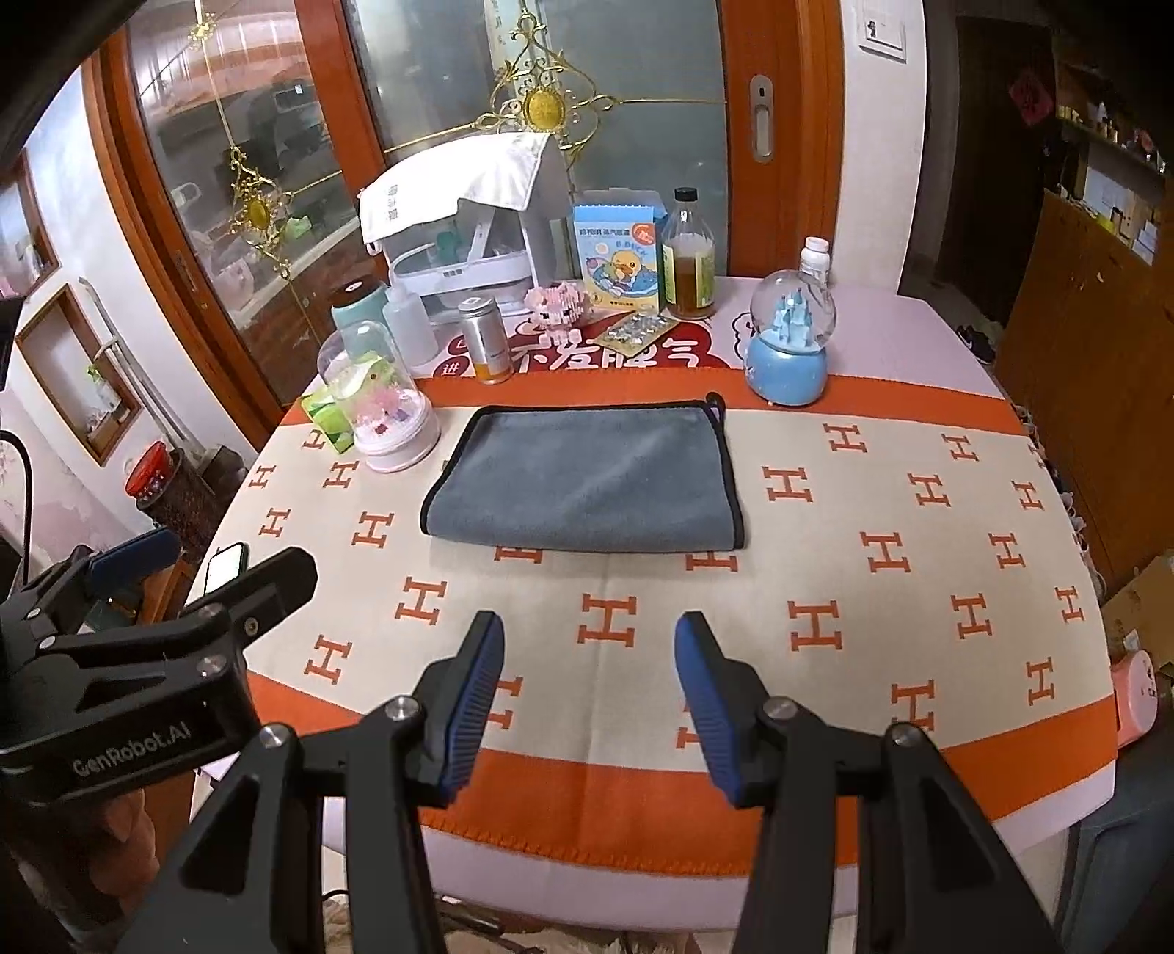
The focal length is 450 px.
The phone at x=230, y=561 lies at a distance from the blue snow globe at x=792, y=310 of about 74.0 cm.
From the lens, the phone is about 44.0 cm away.
The length of the grey towel is about 29.9 cm.
